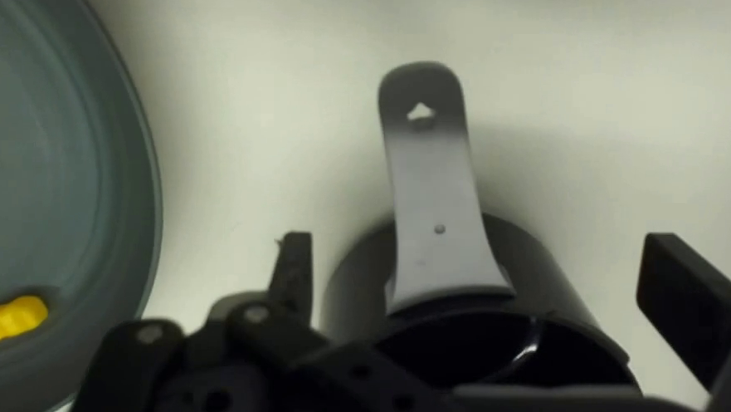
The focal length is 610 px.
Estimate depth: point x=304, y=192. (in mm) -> Approximately 253 millimeters
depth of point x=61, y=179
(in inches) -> Approximately 9.4 inches
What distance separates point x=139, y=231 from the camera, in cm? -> Approximately 23.4 centimeters
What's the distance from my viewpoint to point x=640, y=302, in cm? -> Approximately 16.3 centimeters
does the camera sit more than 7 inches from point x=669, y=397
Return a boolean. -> True
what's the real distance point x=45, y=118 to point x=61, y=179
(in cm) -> Approximately 2.5 centimeters
